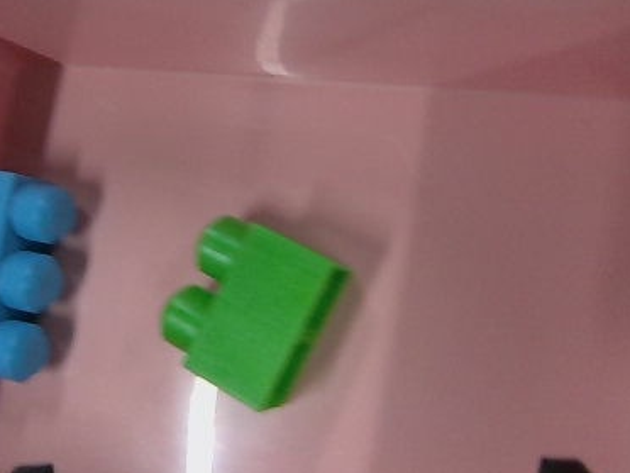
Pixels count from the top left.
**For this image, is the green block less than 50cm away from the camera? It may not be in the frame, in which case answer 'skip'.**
Yes

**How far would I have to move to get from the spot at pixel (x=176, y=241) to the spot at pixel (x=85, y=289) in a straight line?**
5.1cm

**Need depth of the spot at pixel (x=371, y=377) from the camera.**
32.3cm

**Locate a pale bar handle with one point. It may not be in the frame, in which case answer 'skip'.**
skip

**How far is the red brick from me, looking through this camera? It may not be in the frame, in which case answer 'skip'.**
skip

